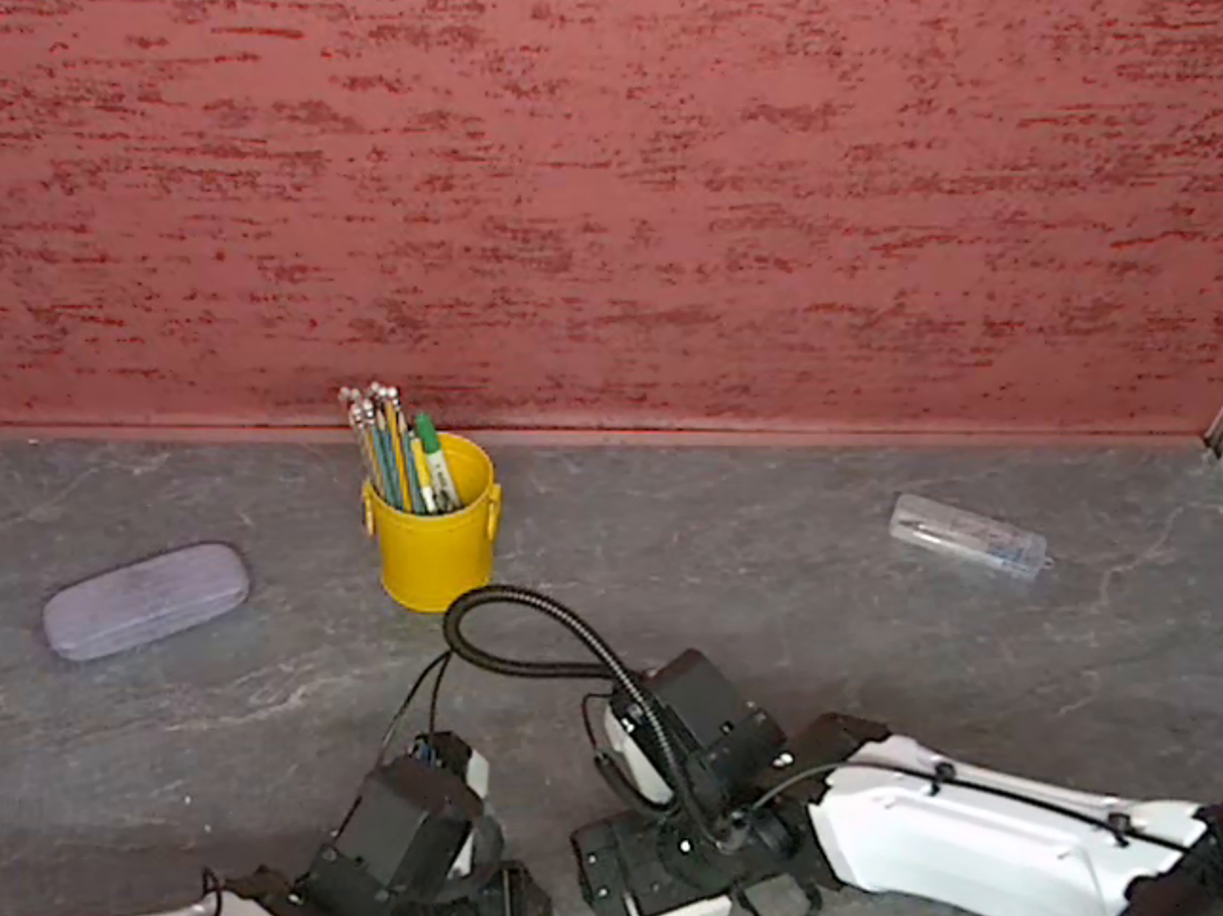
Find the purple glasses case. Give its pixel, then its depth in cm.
(110, 607), 107.4 cm
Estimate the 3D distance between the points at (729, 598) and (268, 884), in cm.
54.5
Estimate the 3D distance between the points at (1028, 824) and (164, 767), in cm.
65.3
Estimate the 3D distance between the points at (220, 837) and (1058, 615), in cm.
68.6
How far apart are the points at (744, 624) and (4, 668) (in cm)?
58.9
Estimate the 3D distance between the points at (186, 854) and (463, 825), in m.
0.321
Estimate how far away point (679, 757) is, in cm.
74.1
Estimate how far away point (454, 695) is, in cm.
106.6
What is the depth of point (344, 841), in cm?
72.7
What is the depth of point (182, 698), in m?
1.059
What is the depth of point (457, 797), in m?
0.746
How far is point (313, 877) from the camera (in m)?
0.730
